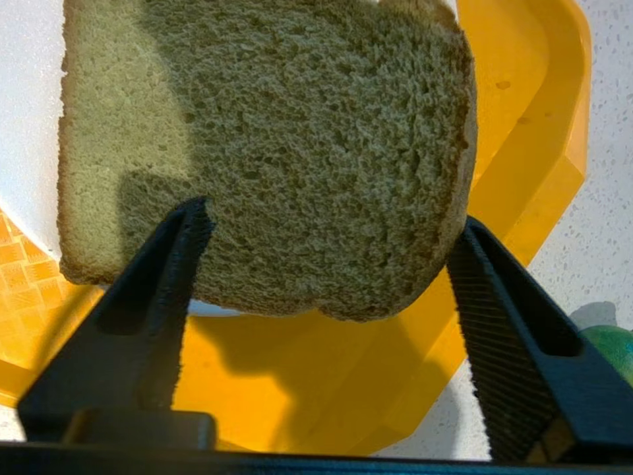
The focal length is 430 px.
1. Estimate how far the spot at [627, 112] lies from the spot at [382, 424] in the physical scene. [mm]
~234 millimeters
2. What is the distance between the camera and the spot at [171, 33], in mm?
~118 millimeters
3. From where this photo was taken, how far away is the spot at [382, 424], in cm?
~22.8 centimeters
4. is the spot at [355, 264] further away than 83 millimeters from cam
yes
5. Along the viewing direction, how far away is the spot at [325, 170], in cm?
~11.7 centimeters
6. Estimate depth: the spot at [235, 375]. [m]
~0.220 meters
